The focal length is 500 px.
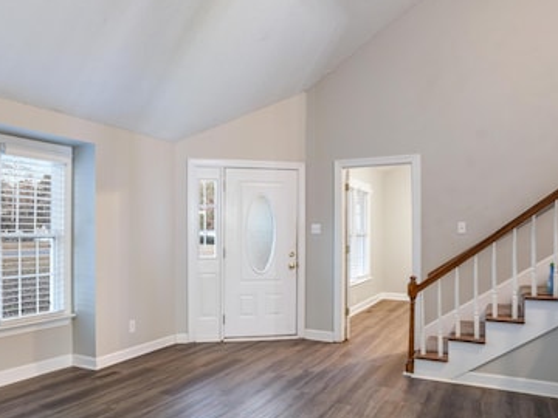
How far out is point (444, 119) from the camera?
557 centimetres

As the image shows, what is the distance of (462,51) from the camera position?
5523 millimetres

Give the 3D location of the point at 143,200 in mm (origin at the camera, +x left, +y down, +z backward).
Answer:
(1488, -93, -5263)

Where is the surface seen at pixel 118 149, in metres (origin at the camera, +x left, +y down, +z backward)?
(1.66, -0.61, -4.93)

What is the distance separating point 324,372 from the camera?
4.80 meters

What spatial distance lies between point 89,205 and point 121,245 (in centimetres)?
57

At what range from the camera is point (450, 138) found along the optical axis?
5.54 metres

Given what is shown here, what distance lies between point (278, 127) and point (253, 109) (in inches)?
15.7

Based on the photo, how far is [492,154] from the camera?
17.6 ft

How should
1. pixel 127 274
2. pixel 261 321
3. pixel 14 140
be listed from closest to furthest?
pixel 14 140 < pixel 127 274 < pixel 261 321

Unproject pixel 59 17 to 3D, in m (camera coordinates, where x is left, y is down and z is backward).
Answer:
(1.46, -1.28, -3.14)

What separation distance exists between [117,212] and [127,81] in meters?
1.39

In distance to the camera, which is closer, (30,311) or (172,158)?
(30,311)

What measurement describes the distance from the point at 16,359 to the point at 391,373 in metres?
3.44

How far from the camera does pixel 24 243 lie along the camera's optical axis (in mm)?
4192

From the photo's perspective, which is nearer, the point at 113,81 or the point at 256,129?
the point at 113,81

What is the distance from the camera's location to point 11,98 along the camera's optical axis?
373 centimetres

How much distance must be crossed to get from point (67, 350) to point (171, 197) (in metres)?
2.03

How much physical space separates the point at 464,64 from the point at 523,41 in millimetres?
532

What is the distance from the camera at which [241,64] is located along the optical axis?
15.8 ft

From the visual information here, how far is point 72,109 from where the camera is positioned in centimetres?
424

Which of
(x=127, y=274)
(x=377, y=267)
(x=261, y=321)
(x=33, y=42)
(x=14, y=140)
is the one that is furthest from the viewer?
(x=377, y=267)
